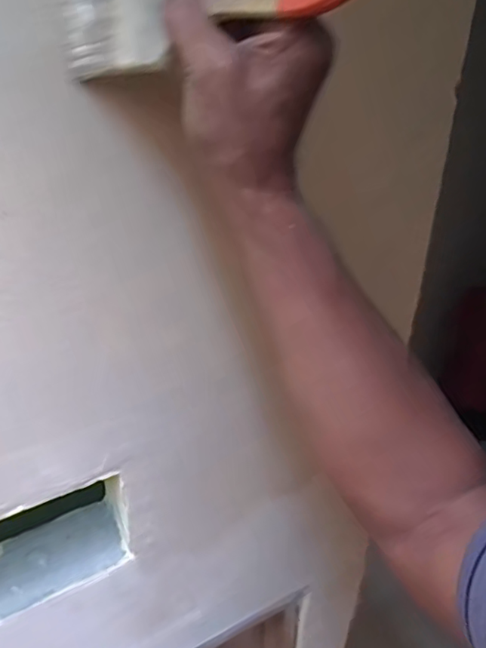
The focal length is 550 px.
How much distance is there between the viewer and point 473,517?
13.37 inches

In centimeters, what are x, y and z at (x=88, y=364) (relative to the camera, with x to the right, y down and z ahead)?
(-13.7, 3.6, 49.0)

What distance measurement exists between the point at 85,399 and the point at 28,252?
15.8cm

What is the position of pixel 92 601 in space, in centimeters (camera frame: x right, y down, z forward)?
(-17.2, 31.7, 63.7)

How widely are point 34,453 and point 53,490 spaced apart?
4.9 centimetres

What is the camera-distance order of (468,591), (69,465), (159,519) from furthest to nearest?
(159,519), (69,465), (468,591)

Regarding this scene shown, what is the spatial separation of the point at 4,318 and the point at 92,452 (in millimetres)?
172

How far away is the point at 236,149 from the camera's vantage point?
0.295m

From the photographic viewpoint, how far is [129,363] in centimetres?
50.6

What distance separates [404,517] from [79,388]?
0.297 meters

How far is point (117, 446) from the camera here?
21.57 inches

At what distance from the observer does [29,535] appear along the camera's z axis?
67.7 cm

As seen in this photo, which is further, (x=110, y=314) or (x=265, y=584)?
(x=265, y=584)

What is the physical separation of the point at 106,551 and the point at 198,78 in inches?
21.89

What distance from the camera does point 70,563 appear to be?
0.644 m

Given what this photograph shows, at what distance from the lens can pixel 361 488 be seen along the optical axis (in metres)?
0.351

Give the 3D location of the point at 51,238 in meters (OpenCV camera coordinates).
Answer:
(-0.143, -0.064, 0.411)

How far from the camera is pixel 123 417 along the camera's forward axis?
53.4cm

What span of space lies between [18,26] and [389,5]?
345mm

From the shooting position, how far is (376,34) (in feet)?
1.746

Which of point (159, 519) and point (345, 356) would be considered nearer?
point (345, 356)

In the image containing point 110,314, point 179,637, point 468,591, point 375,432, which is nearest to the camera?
point 468,591

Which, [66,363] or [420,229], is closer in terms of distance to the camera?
[66,363]
